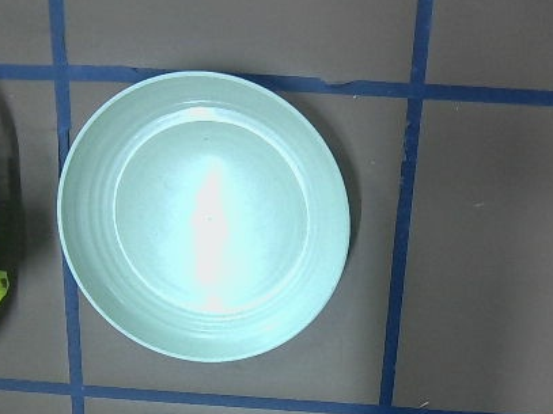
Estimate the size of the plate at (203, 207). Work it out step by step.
Real span ≈ 19.7 cm
Edge pixels: (57, 217), (348, 217)
Apparent span = 348 - 57 = 291 px
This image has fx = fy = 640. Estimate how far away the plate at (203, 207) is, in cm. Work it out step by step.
Depth = focal length * real span / apparent span = 640 * 19.7 / 291 = 43.3 cm
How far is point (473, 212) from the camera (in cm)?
44.3
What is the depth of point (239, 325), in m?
0.465
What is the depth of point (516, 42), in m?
0.411
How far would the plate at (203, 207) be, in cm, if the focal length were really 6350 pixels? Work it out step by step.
Depth = focal length * real span / apparent span = 6350 * 19.7 / 291 = 429.9 cm
